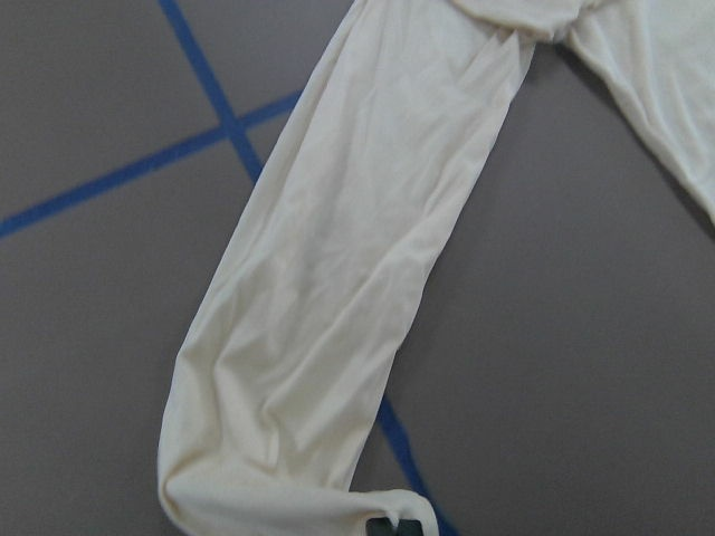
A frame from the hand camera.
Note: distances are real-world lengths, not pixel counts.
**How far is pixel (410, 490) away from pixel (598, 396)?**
About 11.1 centimetres.

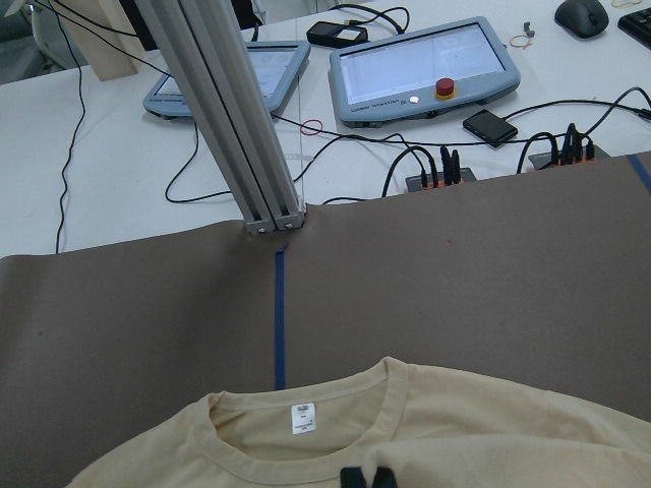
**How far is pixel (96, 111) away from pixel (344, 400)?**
About 87.4 centimetres.

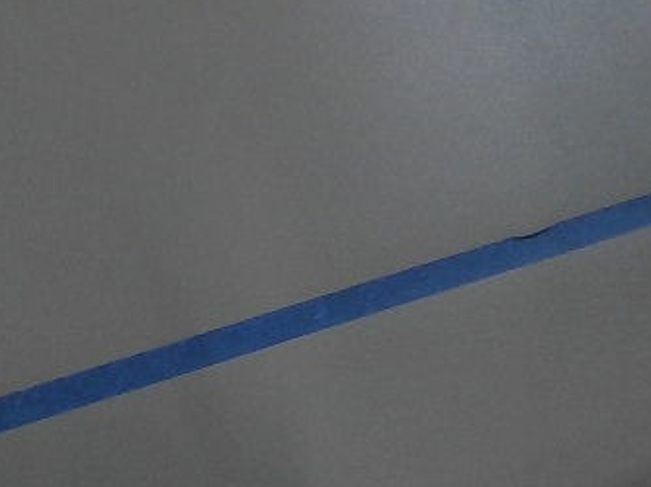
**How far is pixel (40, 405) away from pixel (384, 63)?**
About 15.1 centimetres.

